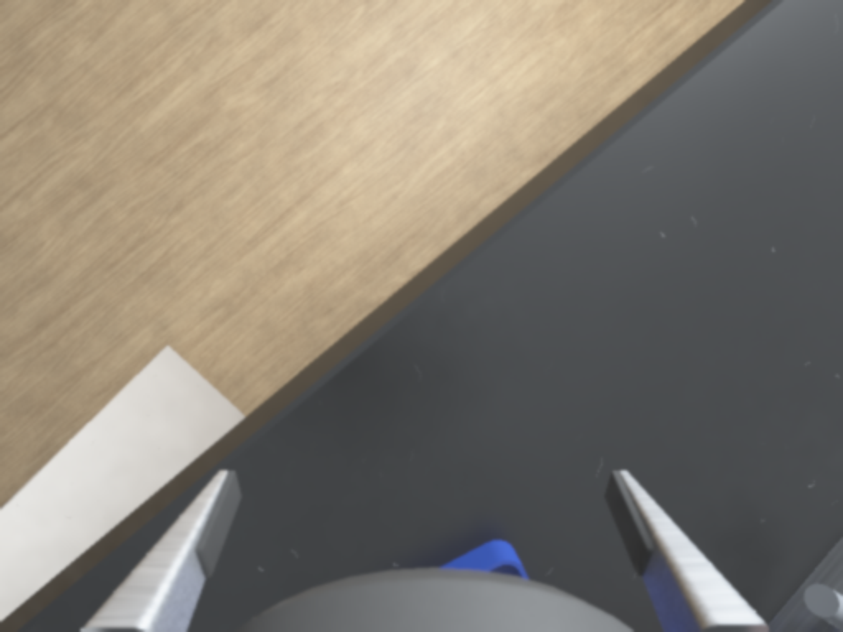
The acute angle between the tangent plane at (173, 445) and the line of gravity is 0 degrees.
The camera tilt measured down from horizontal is 72 degrees.
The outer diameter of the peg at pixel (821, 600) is 0.013m.
